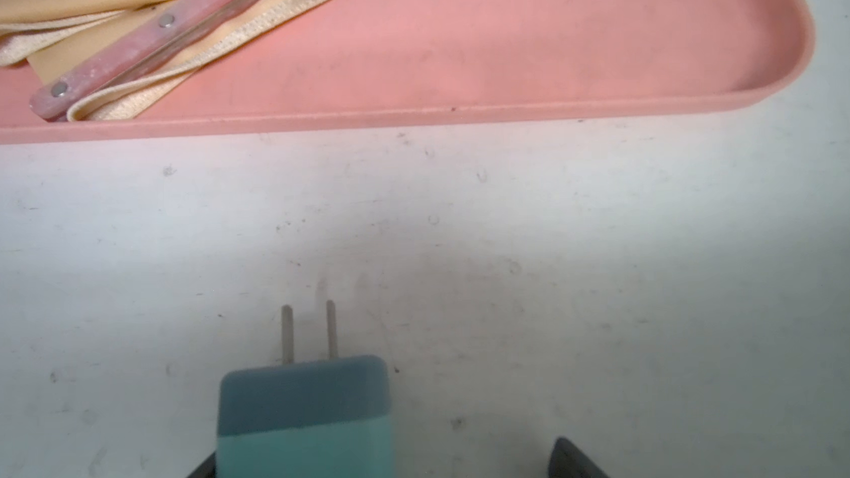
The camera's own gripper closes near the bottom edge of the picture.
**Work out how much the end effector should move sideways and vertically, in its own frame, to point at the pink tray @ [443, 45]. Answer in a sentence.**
Go 1.9 centimetres to the right and 10.1 centimetres up.

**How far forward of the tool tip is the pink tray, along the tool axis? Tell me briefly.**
9.9 centimetres.

